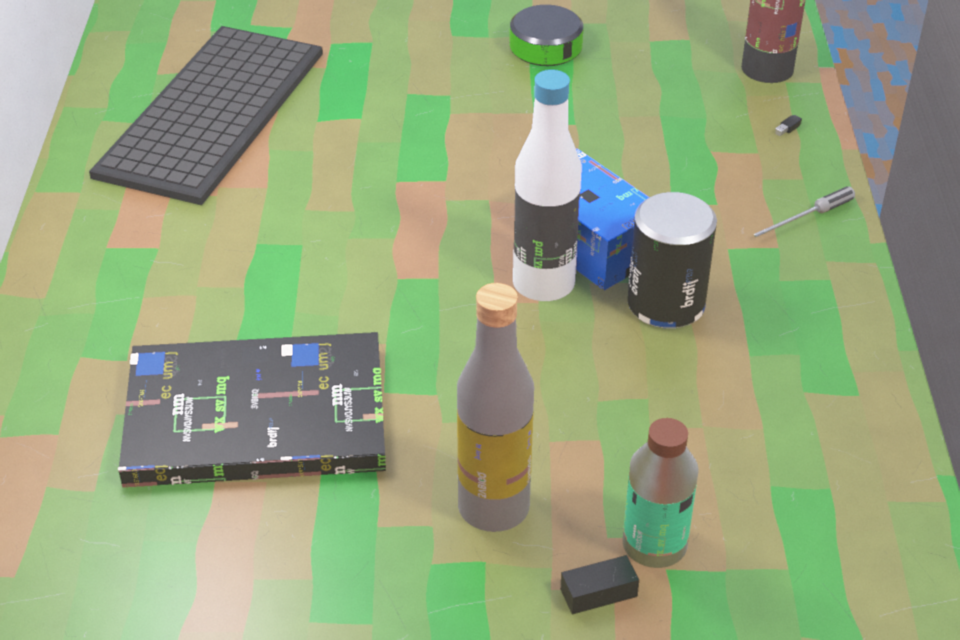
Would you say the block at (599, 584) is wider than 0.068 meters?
no
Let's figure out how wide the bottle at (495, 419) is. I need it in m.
0.06 meters
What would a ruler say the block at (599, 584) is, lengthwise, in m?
0.06 meters
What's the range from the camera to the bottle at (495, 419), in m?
1.19 meters
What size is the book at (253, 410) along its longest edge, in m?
0.22 meters
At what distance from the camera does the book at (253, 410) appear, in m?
1.35 meters
